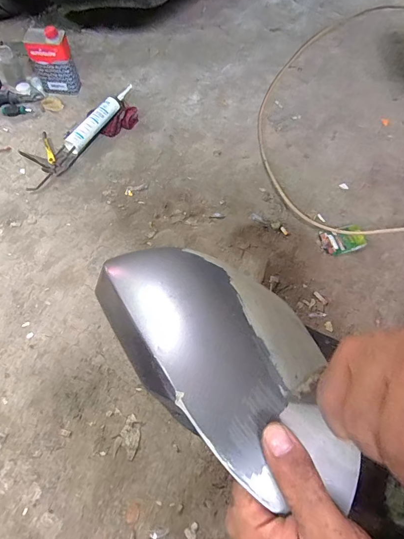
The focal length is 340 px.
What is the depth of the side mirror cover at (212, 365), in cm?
30.1
